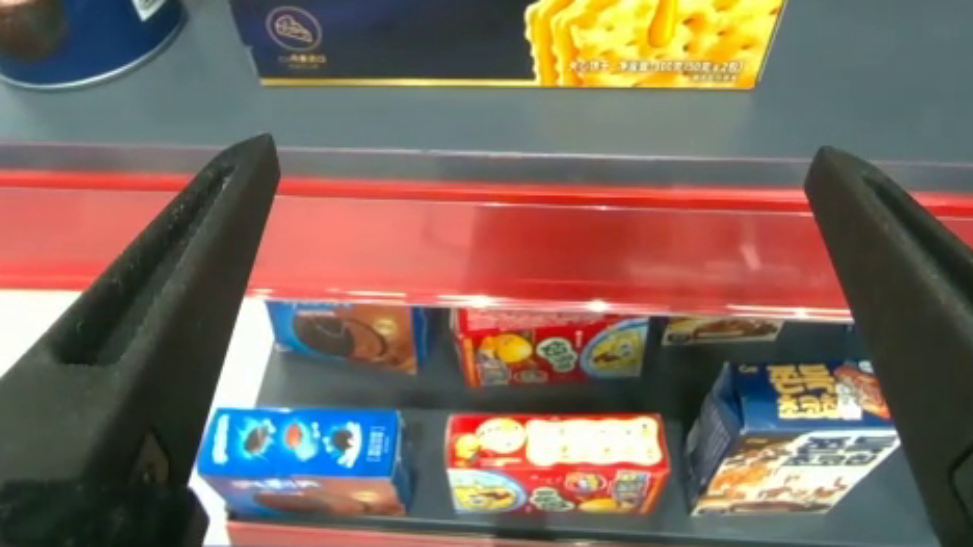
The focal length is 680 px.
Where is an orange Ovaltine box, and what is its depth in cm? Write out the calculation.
Location: (522, 348)
Endpoints: (456, 347), (645, 347)
Span in the image = 645 - 456 = 189 px
Physical span: about 14.7 cm
Depth = focal length * physical span / span in the image = 680 * 14.7 / 189 = 52.9 cm
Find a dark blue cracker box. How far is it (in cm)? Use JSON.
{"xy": [292, 462], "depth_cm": 45.6}
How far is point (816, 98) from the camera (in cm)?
21.2
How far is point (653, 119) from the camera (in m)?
0.207
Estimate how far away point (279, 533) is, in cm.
50.5
